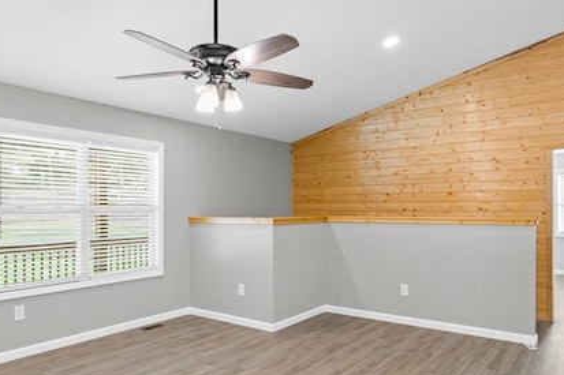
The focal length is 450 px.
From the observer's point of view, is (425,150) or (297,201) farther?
(297,201)

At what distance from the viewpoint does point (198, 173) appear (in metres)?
5.59

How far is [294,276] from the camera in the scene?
5005mm

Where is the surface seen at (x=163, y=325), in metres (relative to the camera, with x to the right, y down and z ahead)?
(-1.32, 1.53, 4.85)

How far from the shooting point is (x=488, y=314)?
4519 mm

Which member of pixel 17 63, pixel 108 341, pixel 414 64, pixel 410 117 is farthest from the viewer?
pixel 410 117

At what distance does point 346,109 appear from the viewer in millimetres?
6120

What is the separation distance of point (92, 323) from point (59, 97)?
2237 mm

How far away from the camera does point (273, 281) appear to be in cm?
470

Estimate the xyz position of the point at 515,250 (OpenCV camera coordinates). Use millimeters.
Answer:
(2260, 615, 4403)

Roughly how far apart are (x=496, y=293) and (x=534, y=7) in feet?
8.97

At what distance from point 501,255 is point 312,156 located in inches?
127

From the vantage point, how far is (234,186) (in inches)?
239

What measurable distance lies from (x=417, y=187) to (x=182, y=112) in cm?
320

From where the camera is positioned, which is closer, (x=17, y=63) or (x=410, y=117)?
(x=17, y=63)

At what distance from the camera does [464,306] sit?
465 cm

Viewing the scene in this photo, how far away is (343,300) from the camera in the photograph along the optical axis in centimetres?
542

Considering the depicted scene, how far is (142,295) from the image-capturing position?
486 centimetres

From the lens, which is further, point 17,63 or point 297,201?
point 297,201

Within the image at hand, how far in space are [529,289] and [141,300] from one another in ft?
13.0

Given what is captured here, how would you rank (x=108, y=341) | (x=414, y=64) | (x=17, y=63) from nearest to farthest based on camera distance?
(x=17, y=63), (x=108, y=341), (x=414, y=64)

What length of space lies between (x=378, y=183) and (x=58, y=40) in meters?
4.40

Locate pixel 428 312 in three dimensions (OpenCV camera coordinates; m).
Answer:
(1.57, 1.36, 4.85)
